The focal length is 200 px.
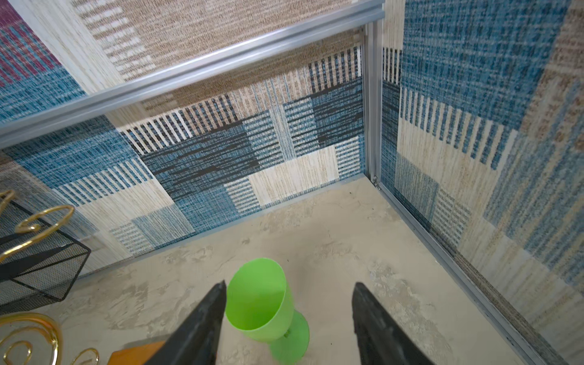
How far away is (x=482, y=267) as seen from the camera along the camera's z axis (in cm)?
35.8

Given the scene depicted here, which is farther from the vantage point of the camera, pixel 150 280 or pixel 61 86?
pixel 150 280

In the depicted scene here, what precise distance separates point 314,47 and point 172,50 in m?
0.275

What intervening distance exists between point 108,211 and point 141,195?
99 mm

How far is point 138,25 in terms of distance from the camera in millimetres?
352

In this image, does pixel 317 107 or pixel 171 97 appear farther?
pixel 317 107

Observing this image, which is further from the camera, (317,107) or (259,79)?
(317,107)

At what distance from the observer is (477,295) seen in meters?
0.344

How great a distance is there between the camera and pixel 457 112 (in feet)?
1.004

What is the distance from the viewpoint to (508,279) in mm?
315

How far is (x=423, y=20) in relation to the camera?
31.1cm

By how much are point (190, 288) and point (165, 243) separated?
218mm

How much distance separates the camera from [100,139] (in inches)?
17.35

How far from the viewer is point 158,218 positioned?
1.902ft

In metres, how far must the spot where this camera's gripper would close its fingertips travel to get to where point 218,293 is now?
0.030

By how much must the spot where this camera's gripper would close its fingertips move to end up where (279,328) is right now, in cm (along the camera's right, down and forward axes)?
(-1.1, 12.0, 15.7)

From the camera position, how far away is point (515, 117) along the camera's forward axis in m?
0.238

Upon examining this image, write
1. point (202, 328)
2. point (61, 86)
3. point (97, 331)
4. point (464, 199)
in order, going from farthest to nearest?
point (97, 331) > point (61, 86) > point (464, 199) > point (202, 328)

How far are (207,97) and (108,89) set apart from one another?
16.3 centimetres

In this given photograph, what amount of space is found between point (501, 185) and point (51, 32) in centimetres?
71.5

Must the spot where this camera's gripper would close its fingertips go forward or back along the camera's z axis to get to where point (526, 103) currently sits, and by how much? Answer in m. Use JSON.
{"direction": "forward", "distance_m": 0.129}

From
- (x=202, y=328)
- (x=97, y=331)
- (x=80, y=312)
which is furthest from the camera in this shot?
(x=80, y=312)

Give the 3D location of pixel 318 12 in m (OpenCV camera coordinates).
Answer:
(0.057, -0.304, 0.397)

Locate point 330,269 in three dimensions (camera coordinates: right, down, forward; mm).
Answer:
(87, 174, 425)

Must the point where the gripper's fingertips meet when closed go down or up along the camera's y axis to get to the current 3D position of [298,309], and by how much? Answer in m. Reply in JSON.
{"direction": "down", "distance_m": 0.177}

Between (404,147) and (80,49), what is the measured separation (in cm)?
64.4

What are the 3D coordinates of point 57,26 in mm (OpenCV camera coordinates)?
(-373, -232, 330)
